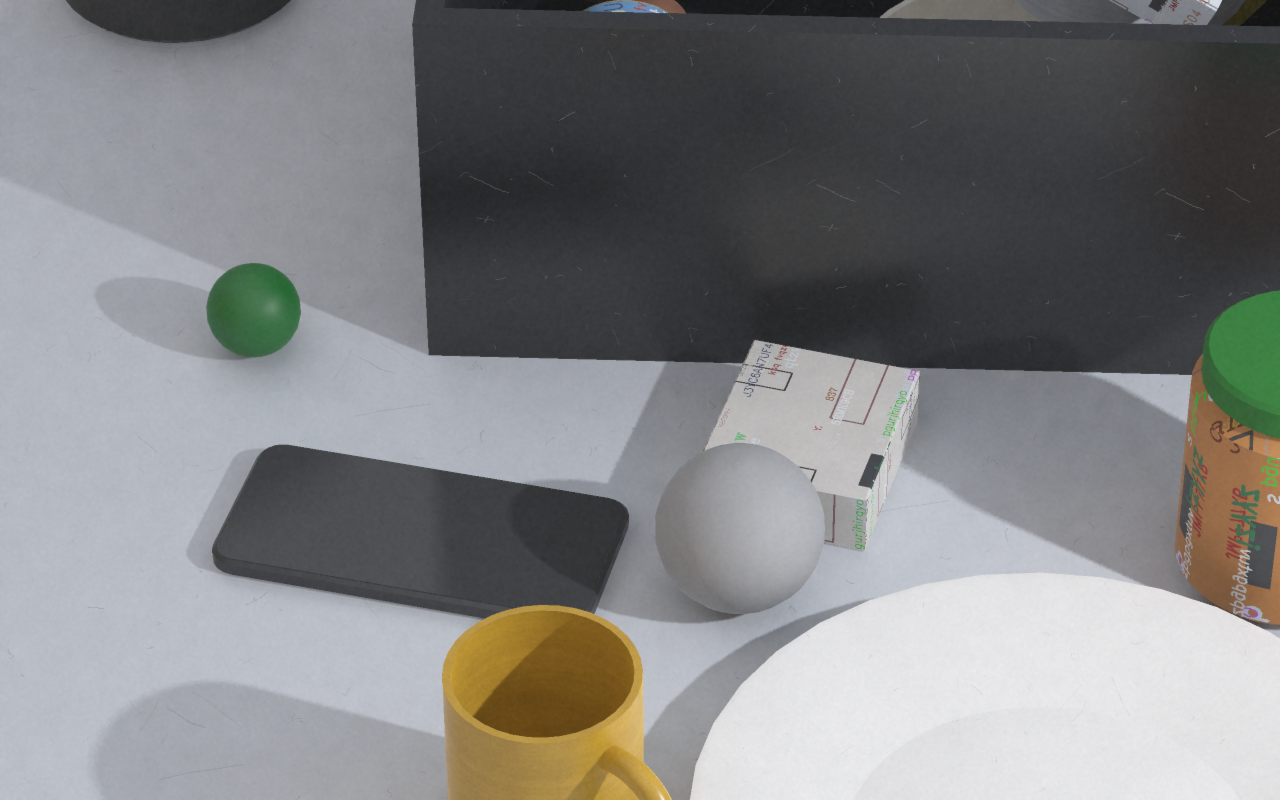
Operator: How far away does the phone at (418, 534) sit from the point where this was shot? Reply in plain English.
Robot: 1.69 metres or so.
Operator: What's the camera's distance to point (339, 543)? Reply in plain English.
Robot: Estimated at 1.68 metres.
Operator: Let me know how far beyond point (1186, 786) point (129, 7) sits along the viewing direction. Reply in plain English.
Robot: It's 0.37 metres deeper.
